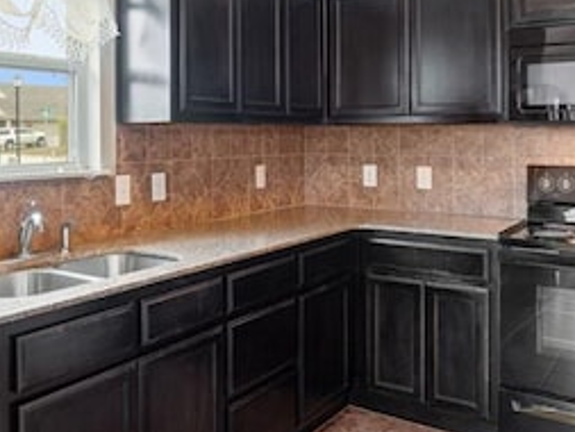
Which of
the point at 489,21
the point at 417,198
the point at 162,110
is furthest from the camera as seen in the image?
the point at 417,198

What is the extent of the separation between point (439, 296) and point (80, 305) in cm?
192

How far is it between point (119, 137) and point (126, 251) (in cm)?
60

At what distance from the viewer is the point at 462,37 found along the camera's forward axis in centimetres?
352

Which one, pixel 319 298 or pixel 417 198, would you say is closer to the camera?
pixel 319 298

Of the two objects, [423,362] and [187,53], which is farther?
[423,362]

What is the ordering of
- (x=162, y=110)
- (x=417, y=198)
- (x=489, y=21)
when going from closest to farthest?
(x=162, y=110), (x=489, y=21), (x=417, y=198)

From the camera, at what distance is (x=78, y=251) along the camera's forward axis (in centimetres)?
270

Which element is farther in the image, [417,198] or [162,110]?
[417,198]

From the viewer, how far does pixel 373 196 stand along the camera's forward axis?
13.9 ft

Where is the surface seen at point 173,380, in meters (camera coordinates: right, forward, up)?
(-0.41, 2.41, -0.56)

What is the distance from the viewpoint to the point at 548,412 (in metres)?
3.13

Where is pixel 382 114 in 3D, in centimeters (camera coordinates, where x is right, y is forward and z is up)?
(54, 380, 59)

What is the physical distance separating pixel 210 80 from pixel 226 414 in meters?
1.43

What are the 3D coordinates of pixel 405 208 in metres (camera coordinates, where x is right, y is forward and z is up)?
(0.71, 4.15, 0.07)

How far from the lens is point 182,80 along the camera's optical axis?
286 centimetres

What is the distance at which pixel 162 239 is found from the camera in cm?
298

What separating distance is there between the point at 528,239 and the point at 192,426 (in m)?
1.69

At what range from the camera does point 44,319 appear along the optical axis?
191cm

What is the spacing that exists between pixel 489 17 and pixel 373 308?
162 cm

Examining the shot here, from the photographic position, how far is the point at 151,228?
3.22 meters

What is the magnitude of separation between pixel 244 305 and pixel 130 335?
25.1 inches

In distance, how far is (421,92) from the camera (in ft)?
12.1
